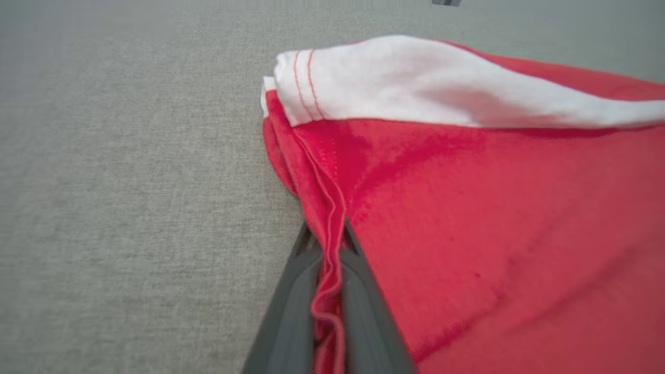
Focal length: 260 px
<question>Is it the case that the point at (440, 111) is closer to the camera than the point at (477, 321)?</question>
<answer>no</answer>
<question>Now find how far the point at (518, 44) is from the point at (440, 111).</question>
<answer>14.7 cm</answer>
<question>From the camera, how far is the point at (149, 360)?</question>
<answer>7.8 cm</answer>
<question>Would the point at (527, 237) be more than 7 cm from the camera in this shot?</question>
<answer>yes</answer>
